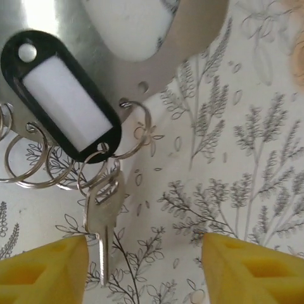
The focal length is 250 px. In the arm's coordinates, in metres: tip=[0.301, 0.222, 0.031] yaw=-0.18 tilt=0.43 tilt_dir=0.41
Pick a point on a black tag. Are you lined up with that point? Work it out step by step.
Black tag: at (65, 102)
Where the gripper would land: (129, 223)
Offset right in the image ≈ -0.024 m
Offset up in the image ≈ 0.055 m
Image right, in the arm's axes = (cos(yaw), sin(yaw)) = (cos(-0.18), sin(-0.18)) = (0.984, -0.179)
Image up, in the arm's axes = (-sin(yaw), cos(yaw)) = (0.179, 0.984)
Move = offset right × image right + offset up × image up = -0.024 × (0.984, -0.179) + 0.055 × (0.179, 0.984) = (-0.014, 0.058) m
Target = tip + move = (0.301, 0.222) + (-0.014, 0.058) = (0.287, 0.280) m
Length of the move = √((-0.014)² + 0.058²) = 0.060 m
Lined up (within 0.02 m)? 0.060 ≥ 0.02, so no
